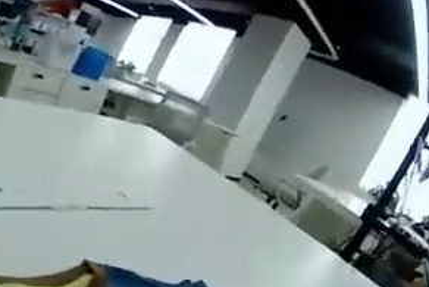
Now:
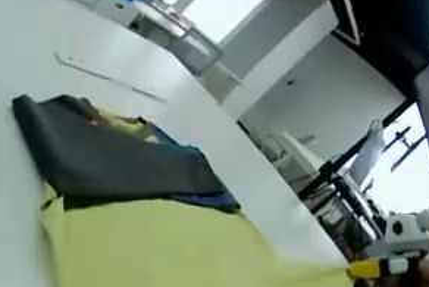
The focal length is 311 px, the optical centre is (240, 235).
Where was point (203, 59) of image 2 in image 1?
[189, 121]
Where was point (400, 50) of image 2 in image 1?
[381, 52]
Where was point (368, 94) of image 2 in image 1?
[361, 105]
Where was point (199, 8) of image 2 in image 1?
[170, 69]
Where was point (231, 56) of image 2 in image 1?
[216, 110]
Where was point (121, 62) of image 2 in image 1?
[72, 166]
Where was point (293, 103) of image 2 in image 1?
[292, 139]
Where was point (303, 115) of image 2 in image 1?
[307, 148]
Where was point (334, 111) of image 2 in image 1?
[335, 134]
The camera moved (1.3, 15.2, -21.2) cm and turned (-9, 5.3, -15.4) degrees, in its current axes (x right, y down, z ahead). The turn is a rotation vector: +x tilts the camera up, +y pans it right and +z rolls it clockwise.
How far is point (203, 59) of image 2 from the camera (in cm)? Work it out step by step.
In image 1: (189, 121)
Lens distortion: too large to triangulate
Depth ≈ 262.6 cm
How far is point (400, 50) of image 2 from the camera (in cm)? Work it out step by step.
In image 1: (381, 52)
Lens distortion: too large to triangulate
Depth ≈ 363.6 cm
